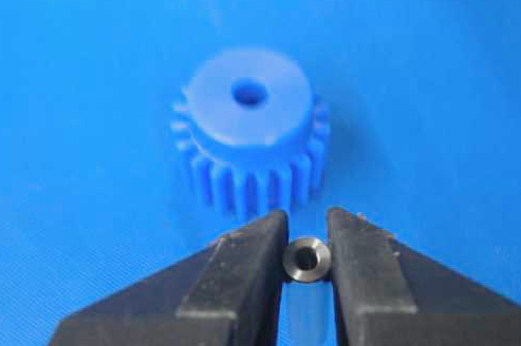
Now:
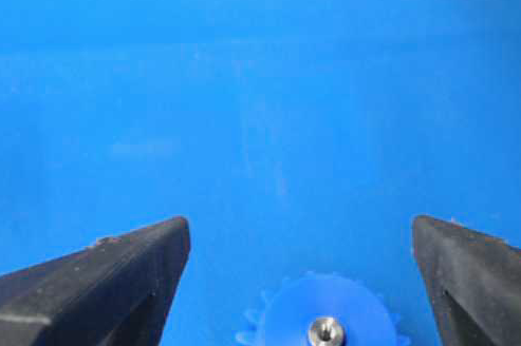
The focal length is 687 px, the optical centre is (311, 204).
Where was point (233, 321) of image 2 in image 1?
[174, 119]
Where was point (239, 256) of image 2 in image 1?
[178, 70]
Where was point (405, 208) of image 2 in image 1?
[327, 28]
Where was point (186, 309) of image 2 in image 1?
[131, 112]
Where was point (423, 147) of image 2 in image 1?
out of view
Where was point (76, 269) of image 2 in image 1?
on the gripper
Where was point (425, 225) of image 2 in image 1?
moved
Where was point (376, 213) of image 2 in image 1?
[301, 33]
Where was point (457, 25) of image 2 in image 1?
out of view
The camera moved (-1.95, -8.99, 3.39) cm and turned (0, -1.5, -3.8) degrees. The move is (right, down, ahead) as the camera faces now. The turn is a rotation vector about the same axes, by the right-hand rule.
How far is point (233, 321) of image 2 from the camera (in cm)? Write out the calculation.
Match in image 1: (174, 119)
Lens distortion: small
With the camera's turn undone = (174, 119) rotated by (0, 1.5, 3.8) degrees = (198, 111)
Shift in y = 111 − 321 = -210 px
Pixels from centre = 111 − 204 = -93 px
Depth = (focal length × move down − pixels from centre × move ahead) / shift = (687 × (-8.99) − (-93) × 3.39) / (-210) = (-6176.13 − (-315.27)) / (-210) = -5860.86 / (-210) = 27.9 cm
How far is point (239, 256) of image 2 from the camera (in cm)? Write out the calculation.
Match in image 1: (178, 70)
Lens distortion: small
With the camera's turn undone = (178, 70) rotated by (0, 1.5, 3.8) degrees = (206, 63)
Shift in y = 63 − 256 = -193 px
Pixels from centre = 63 − 204 = -141 px
Depth = (focal length × move down − pixels from centre × move ahead) / shift = (687 × (-8.99) − (-141) × 3.39) / (-193) = (-6176.13 − (-477.99)) / (-193) = -5698.14 / (-193) = 29.5 cm
